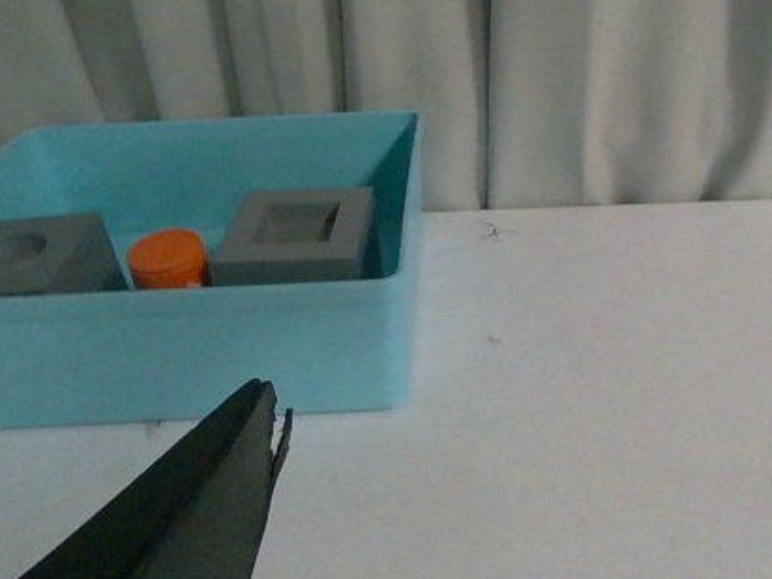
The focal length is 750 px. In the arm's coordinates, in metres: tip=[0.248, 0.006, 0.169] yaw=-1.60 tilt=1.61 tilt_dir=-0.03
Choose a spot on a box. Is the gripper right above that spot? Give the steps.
Box: pixel (45, 377)
Where the gripper would land: below the picture
Error right in the picture ≈ -0.264 m
Error up in the picture ≈ 0.250 m
Picture right, in the arm's axes = (cos(yaw), sin(yaw)) = (cos(-1.60), sin(-1.60)) = (-0.029, -1.000)
Picture up, in the arm's axes = (-sin(yaw), cos(yaw)) = (1.000, -0.029)
Move = error right · picture right + error up · picture up = -0.264 · (-0.029, -1.000) + 0.250 · (1.000, -0.029) = (0.258, 0.257) m
Goal = tip + move = (0.248, 0.006) + (0.258, 0.257) = (0.506, 0.263) m
Length of the move = √(0.258² + 0.257²) = 0.364 m
Lined up (within 0.02 m)? 0.364 ≥ 0.02, so no
